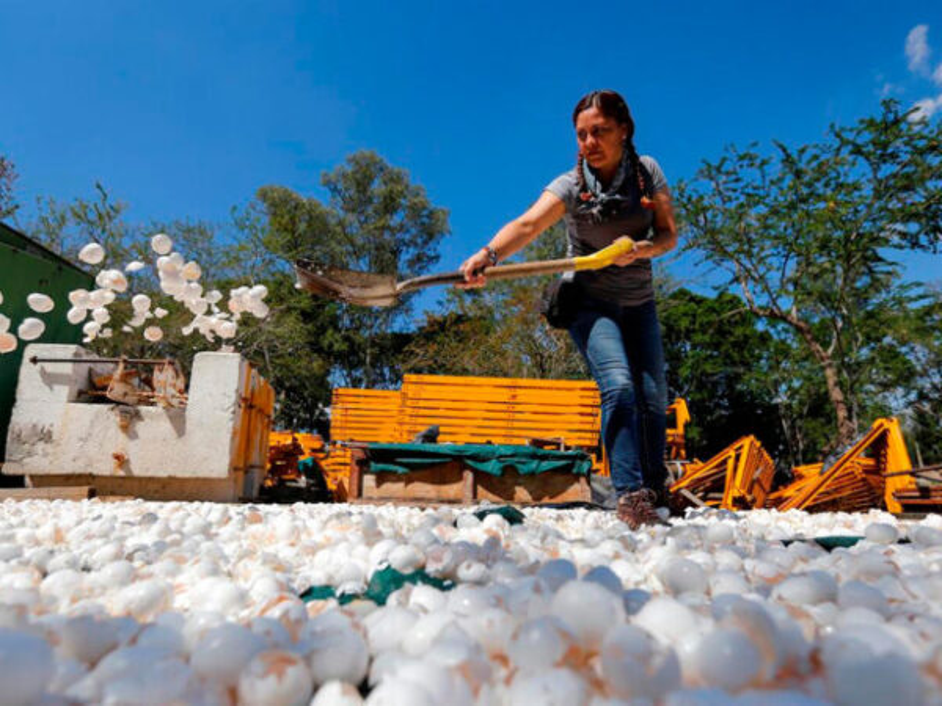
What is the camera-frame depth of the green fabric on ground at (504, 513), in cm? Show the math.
Edge pixels: (475, 512), (524, 519)
Physical size across the view ≈ 21.9 cm
Apparent size = √((524 - 475)² + (519 - 512)²) = 49 px
Focal length ≈ 560 px
Depth = focal length · physical size / apparent size = 560 · 21.9 / 49 = 250.3 cm
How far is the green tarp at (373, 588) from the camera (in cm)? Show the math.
Edge pixels: (299, 596), (455, 583)
Physical size across the view ≈ 32.5 cm
Apparent size = √((455 - 299)² + (596 - 583)²) = 157 px
Depth = focal length · physical size / apparent size = 560 · 32.5 / 157 = 115.9 cm
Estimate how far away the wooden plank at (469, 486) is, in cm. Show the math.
Edge pixels: (468, 469), (469, 504)
Physical size across the view ≈ 30.7 cm
Apparent size = √((469 - 468)² + (504 - 469)²) = 35 px
Depth = focal length · physical size / apparent size = 560 · 30.7 / 35 = 491.2 cm
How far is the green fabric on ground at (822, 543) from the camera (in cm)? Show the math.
Edge pixels: (782, 544), (864, 539)
Physical size across the view ≈ 25.8 cm
Apparent size = √((864 - 782)² + (544 - 539)²) = 82 px
Depth = focal length · physical size / apparent size = 560 · 25.8 / 82 = 176.2 cm
